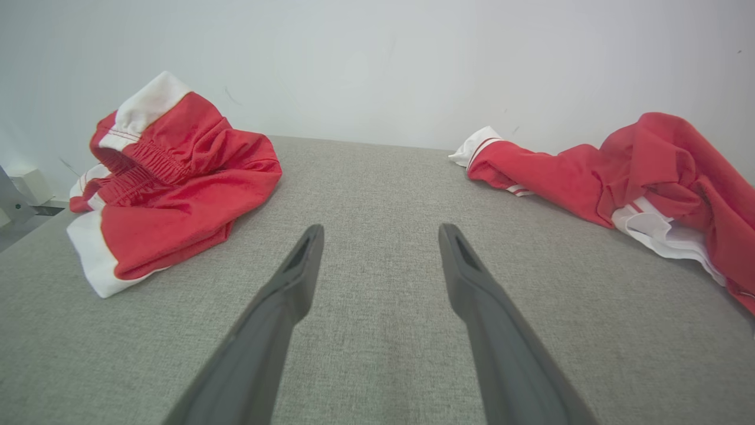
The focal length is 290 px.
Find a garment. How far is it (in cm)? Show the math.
Position in the image: (187, 172)
Edge pixels: (75, 248), (231, 127)
Size in the image = √((231 − 75)² + (248 − 127)²) = 197 px
Real size ≈ 15.2 cm
Distance = focal length × real size / size in the image = 290 × 15.2 / 197 = 22.4 cm
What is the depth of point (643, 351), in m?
0.184
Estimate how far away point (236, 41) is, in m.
0.520
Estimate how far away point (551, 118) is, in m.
0.571
